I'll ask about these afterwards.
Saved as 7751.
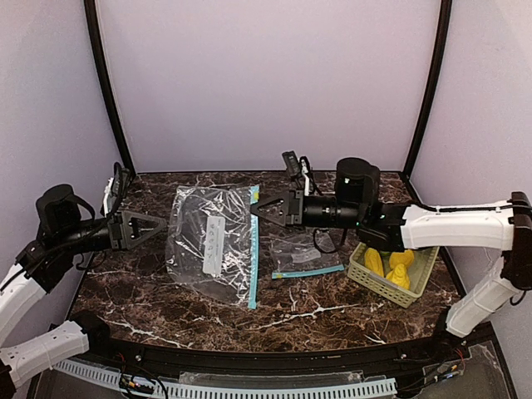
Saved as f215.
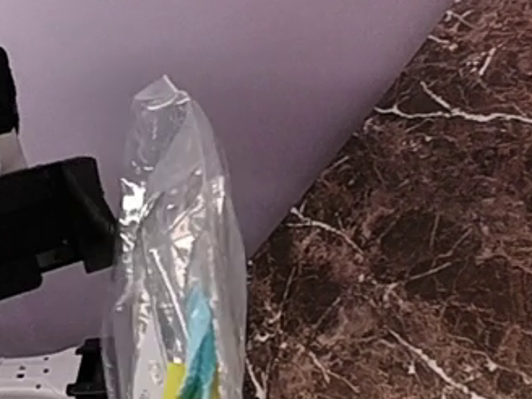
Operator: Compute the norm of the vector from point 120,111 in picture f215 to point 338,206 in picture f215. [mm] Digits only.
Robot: 271
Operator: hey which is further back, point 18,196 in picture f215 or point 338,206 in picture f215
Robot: point 338,206 in picture f215
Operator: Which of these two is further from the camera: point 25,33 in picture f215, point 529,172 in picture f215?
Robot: point 25,33 in picture f215
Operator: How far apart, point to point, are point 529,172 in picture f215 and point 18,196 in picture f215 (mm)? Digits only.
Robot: 390
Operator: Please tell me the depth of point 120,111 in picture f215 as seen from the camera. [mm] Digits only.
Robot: 621
